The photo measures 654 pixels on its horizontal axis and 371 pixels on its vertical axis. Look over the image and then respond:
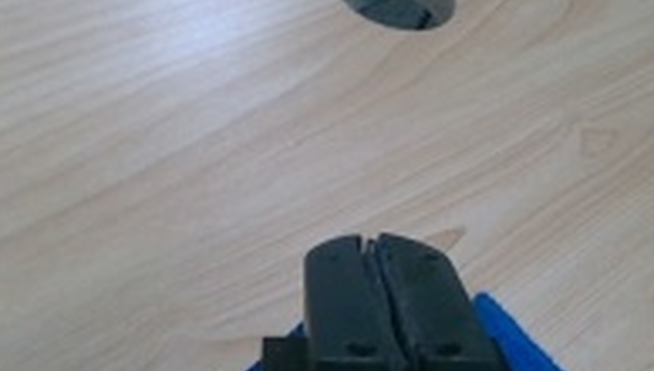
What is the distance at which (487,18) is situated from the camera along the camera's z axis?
0.994 ft

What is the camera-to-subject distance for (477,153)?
25.1cm

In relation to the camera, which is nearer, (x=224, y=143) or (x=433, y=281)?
(x=433, y=281)

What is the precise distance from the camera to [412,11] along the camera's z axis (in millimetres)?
303

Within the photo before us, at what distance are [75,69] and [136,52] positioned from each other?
0.022 m

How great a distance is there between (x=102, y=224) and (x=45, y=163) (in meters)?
0.028

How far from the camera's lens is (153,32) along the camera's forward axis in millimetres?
259

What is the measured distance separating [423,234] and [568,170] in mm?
64

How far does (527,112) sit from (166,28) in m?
0.132

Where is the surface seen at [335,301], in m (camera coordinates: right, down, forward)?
(0.001, 0.015, 0.095)

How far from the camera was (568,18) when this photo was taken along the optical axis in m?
0.315

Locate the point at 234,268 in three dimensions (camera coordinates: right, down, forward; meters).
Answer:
(-0.026, 0.023, 0.201)

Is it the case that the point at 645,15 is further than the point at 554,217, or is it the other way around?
the point at 645,15

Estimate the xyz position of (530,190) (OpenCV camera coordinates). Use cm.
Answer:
(6.7, 0.2, 24.4)

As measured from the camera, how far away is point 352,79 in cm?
26.4

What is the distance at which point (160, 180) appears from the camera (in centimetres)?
21.6

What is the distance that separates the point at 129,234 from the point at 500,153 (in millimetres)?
127

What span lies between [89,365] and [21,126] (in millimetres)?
84

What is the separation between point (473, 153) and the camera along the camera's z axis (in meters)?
0.251

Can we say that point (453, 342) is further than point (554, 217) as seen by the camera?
No

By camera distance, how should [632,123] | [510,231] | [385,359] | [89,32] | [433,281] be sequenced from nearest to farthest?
1. [385,359]
2. [433,281]
3. [510,231]
4. [89,32]
5. [632,123]

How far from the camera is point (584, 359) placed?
0.205 meters

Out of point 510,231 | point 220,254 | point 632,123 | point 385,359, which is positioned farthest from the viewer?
point 632,123
